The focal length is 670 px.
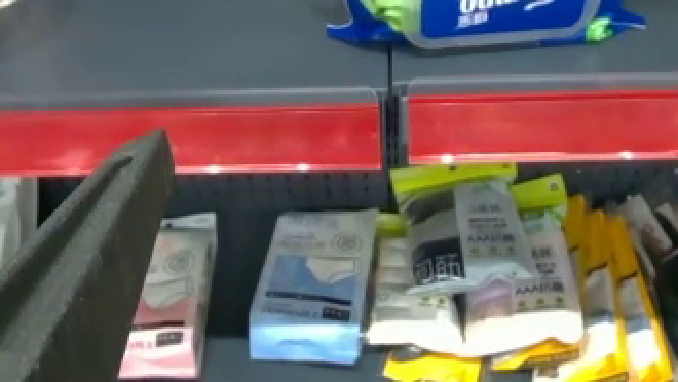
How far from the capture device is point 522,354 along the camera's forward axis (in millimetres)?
691

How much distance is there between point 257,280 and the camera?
81.0 cm

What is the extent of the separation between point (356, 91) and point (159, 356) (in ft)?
1.489

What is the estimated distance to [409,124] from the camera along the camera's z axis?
1.250ft

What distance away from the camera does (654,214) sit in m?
0.807

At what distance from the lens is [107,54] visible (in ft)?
1.413

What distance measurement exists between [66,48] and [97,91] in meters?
0.060

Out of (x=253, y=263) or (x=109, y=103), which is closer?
(x=109, y=103)

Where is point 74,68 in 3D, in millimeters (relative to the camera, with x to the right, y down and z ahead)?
(-161, -75, 421)

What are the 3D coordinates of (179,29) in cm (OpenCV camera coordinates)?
(-10.4, -10.6, 44.7)

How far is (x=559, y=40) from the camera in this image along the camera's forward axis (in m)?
0.398

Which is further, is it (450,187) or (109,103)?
(450,187)

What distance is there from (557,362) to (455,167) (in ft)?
0.804

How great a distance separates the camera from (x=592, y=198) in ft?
2.764

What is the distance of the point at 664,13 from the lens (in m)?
0.427

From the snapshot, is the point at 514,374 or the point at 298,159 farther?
the point at 514,374

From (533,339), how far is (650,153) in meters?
0.346

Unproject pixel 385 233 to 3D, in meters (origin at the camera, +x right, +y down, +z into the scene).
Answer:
(0.055, 0.050, 0.806)

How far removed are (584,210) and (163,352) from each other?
516 millimetres

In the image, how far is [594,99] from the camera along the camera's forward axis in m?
0.371

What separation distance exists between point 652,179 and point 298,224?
44.0cm
